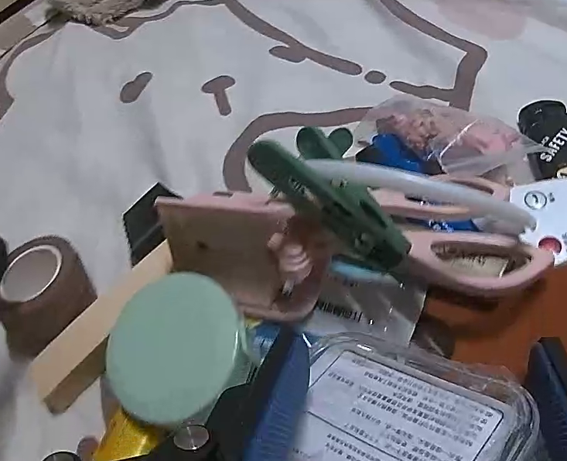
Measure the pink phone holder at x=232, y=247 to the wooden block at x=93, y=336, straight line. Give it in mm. approximately 62 mm
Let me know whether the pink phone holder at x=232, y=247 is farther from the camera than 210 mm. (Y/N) N
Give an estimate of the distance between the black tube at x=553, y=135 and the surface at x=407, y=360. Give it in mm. approximately 136 mm
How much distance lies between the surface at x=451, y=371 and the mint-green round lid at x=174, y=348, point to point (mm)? approximately 80 mm
